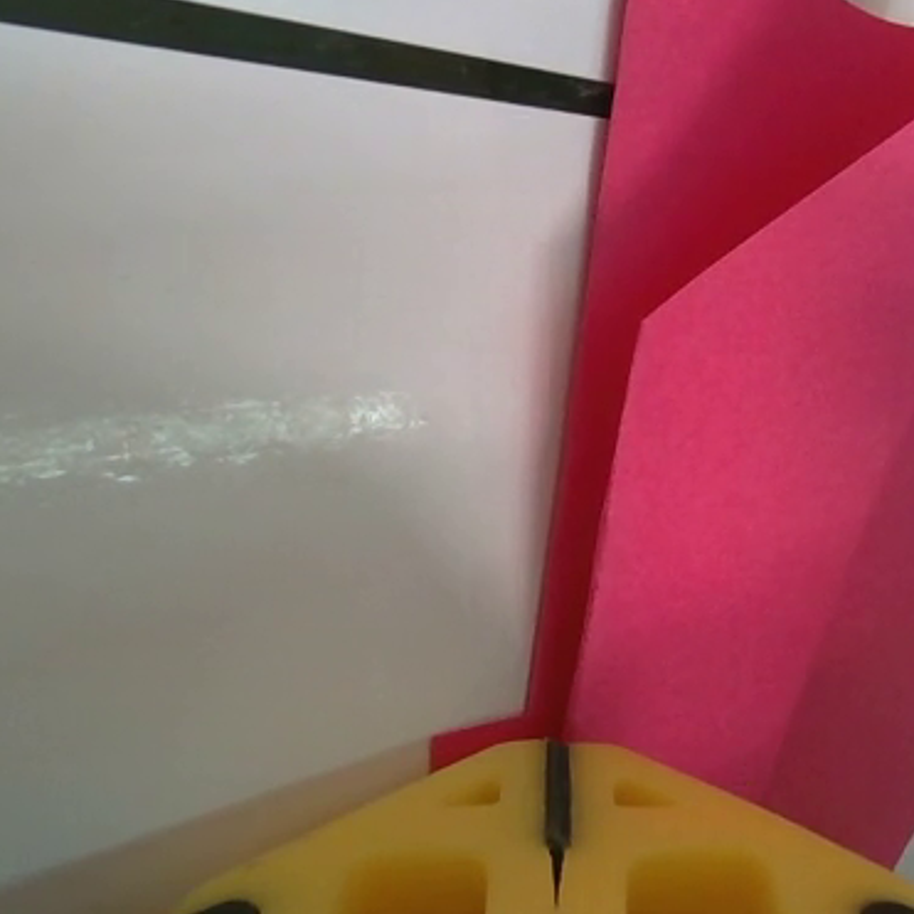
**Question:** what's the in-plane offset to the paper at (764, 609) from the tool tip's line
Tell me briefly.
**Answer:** Move 2.4 cm to the right and 0.4 cm up.

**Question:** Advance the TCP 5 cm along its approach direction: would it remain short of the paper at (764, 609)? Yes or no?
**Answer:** no

